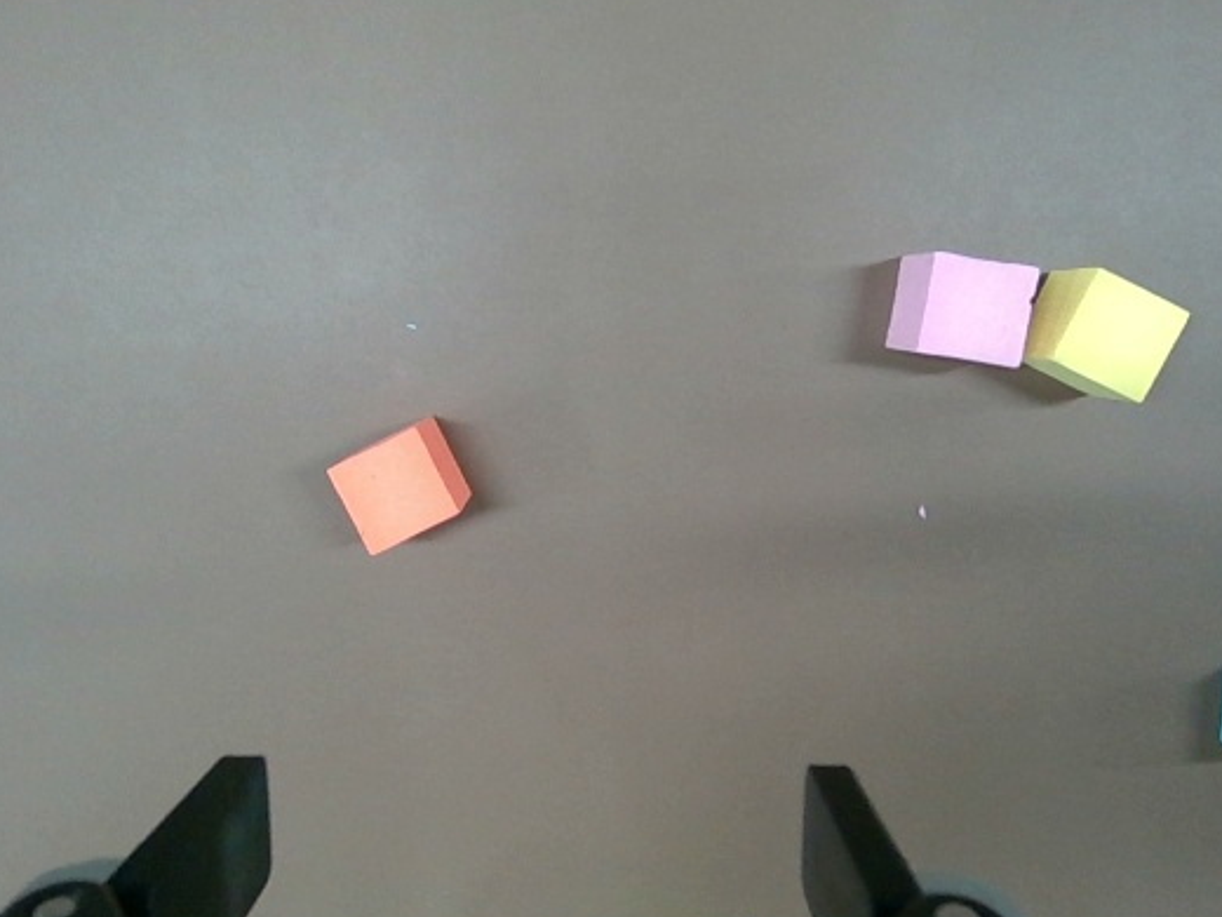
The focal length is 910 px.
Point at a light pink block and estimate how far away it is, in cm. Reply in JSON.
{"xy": [959, 304], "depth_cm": 54.1}
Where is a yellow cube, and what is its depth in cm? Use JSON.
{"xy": [1100, 332], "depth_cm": 54.0}
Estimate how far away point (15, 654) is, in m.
0.615
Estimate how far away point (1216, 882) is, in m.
0.656
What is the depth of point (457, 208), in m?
0.575
